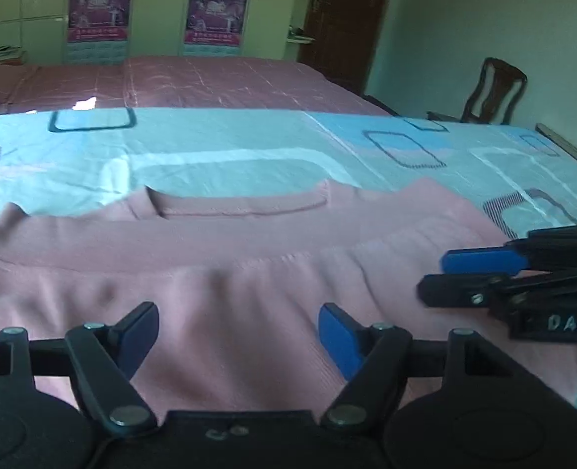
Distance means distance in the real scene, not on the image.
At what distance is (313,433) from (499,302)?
0.154 metres

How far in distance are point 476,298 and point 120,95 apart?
1401 mm

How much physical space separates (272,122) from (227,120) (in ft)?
0.203

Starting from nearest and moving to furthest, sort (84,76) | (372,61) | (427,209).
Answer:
(427,209) → (84,76) → (372,61)

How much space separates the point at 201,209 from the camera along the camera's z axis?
0.297m

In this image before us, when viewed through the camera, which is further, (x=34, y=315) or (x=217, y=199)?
(x=217, y=199)

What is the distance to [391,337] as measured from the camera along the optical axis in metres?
0.101

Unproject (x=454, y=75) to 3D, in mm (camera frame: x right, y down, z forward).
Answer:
(1421, -1284, 2664)

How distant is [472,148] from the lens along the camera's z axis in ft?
2.060

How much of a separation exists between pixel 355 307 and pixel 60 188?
25.9 centimetres

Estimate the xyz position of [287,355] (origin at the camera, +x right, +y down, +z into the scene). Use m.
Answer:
(0.000, 0.065, 0.192)

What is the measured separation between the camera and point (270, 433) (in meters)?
0.057

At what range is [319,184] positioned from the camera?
372 millimetres

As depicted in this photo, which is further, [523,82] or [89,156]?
[523,82]

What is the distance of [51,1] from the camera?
5.101 feet

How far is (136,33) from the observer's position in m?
1.944

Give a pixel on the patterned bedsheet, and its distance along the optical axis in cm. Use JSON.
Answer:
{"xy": [229, 147], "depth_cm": 40.1}

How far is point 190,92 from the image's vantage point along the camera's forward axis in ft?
3.916
